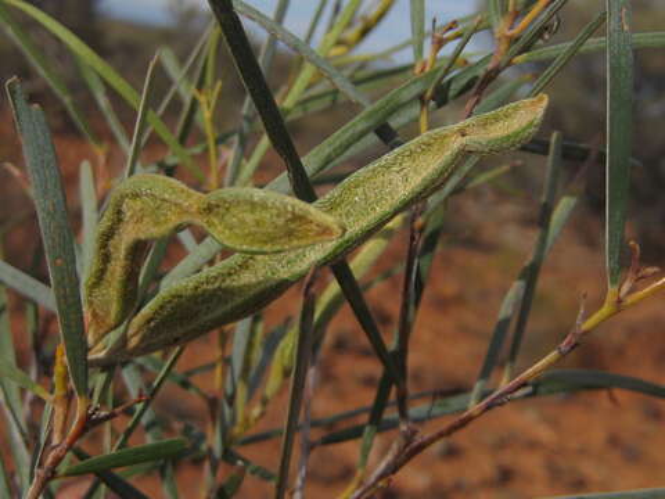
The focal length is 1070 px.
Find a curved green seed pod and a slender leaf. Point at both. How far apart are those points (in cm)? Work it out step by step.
Curved green seed pod: pixel (348, 207), depth ≈ 11.4 cm
Slender leaf: pixel (54, 229), depth ≈ 11.7 cm
Offset in the image plane ≈ 3.2 cm
Depth offset = 11.7 − 11.4 = 0.3 cm
Straight-line distance = √(offset in the image plane² + depth offset²) = √(3.2² + 0.3²) = 3.2 cm
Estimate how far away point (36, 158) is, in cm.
11.6
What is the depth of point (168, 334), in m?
0.12
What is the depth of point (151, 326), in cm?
11.9
